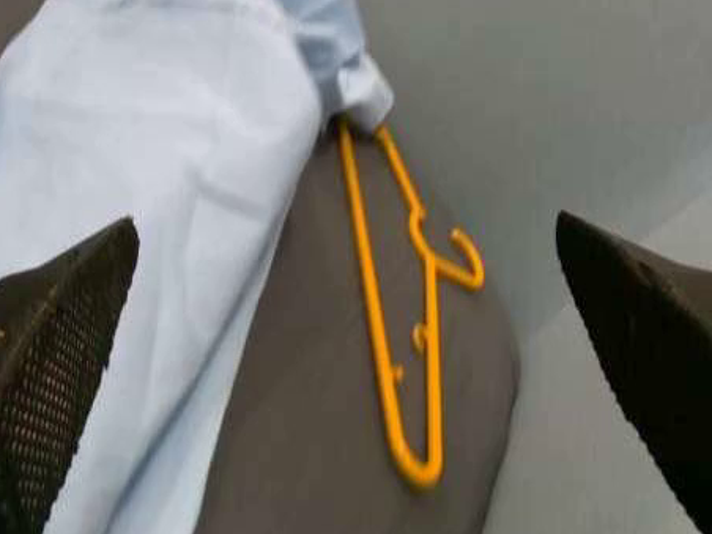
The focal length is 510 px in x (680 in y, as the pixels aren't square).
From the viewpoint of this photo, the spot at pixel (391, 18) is 306 mm away.
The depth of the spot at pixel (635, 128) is 268 mm.
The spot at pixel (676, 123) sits 261 mm from the camera.
